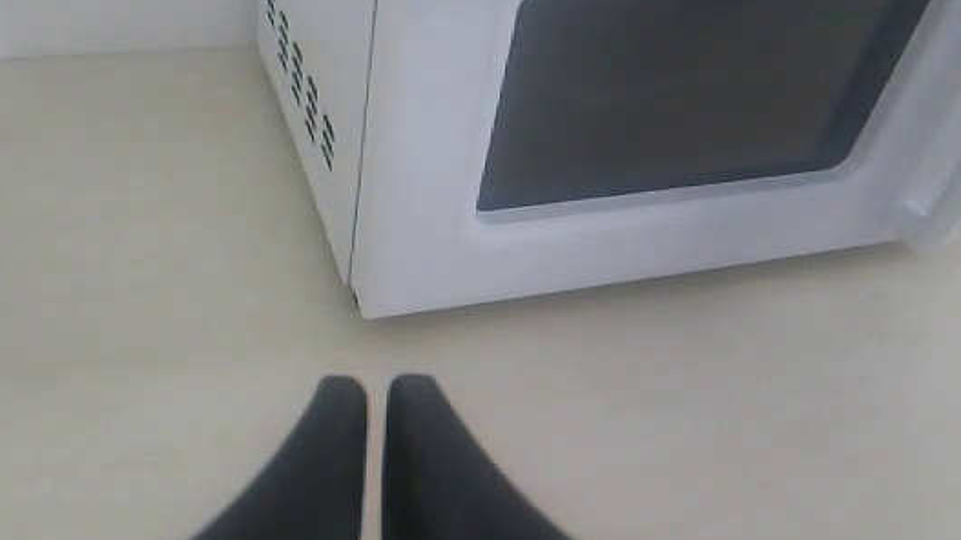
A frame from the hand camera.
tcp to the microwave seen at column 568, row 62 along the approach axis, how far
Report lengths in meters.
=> 0.291 meters
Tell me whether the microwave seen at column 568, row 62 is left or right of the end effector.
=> right
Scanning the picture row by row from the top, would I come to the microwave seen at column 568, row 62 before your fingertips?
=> yes
